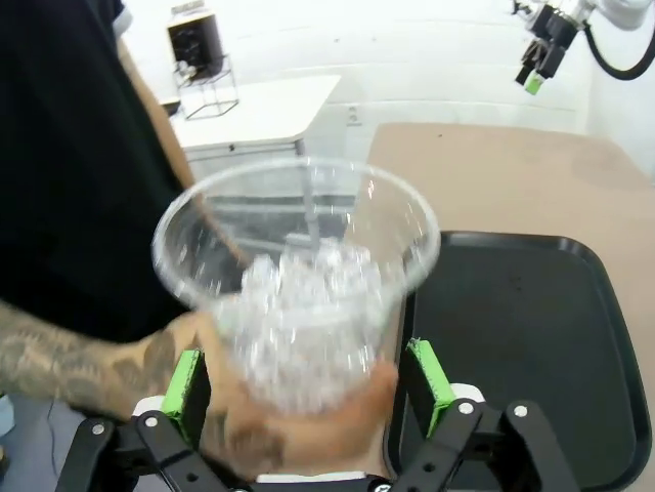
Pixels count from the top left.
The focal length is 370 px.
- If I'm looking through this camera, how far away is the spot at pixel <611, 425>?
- 244 millimetres
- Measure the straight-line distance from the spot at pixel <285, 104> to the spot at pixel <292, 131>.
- 228 millimetres
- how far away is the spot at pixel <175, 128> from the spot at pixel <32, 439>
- 1508 millimetres
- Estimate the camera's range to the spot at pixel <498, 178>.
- 564 millimetres
